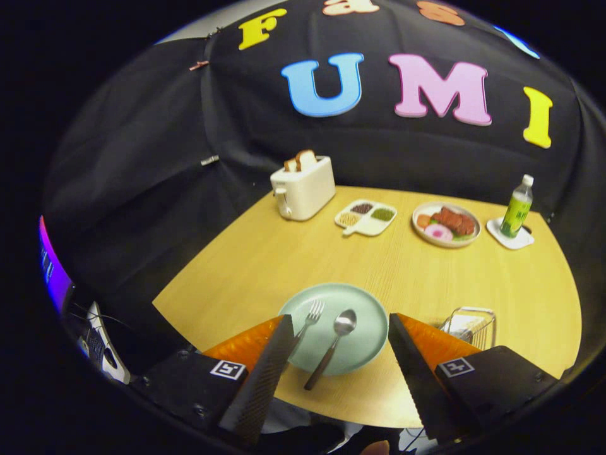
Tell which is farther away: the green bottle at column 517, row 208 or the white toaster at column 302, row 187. the white toaster
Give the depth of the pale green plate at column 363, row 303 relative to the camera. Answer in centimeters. 35.6 cm
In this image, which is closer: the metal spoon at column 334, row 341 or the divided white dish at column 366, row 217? the metal spoon
